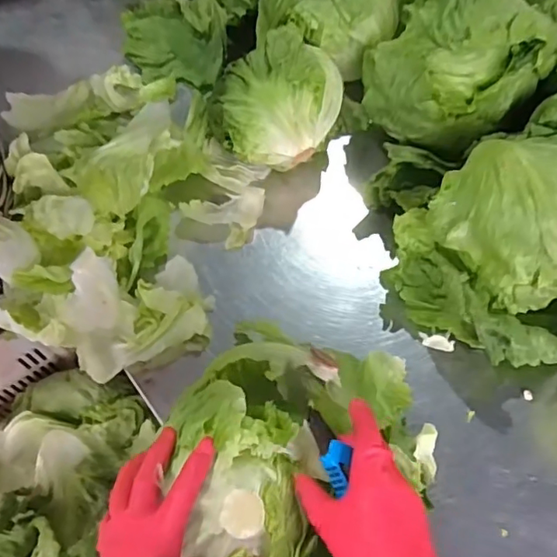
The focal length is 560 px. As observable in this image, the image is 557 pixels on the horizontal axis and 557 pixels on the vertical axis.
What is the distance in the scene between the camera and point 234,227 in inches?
24.41

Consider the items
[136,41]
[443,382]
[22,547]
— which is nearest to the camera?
[443,382]

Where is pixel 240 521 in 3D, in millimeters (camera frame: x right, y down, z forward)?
(-26, 168, 379)

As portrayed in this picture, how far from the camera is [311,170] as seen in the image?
2.240 feet

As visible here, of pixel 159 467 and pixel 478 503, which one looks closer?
pixel 159 467

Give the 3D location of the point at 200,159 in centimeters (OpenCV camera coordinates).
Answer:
(-8.9, -13.4, 63.4)

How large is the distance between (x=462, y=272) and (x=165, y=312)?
0.294m

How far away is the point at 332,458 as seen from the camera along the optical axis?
39.3 centimetres

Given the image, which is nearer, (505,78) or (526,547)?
(526,547)

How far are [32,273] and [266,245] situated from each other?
9.63 inches

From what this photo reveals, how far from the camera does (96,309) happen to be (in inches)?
20.97

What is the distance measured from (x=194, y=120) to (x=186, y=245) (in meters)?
0.152

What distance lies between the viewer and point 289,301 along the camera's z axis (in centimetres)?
61.7

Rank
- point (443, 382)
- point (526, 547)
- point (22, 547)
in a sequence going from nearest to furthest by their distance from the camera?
point (526, 547), point (443, 382), point (22, 547)

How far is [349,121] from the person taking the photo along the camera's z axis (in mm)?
702

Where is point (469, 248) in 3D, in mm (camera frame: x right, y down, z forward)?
(182, -28, 539)

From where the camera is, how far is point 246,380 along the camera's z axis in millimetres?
541

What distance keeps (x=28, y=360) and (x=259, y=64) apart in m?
0.454

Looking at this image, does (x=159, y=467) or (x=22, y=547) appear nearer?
(x=159, y=467)

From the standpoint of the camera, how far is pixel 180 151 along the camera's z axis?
0.641 m

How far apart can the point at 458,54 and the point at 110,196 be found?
1.215ft

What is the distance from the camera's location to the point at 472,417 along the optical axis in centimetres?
53.8

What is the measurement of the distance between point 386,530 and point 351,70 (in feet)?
1.701
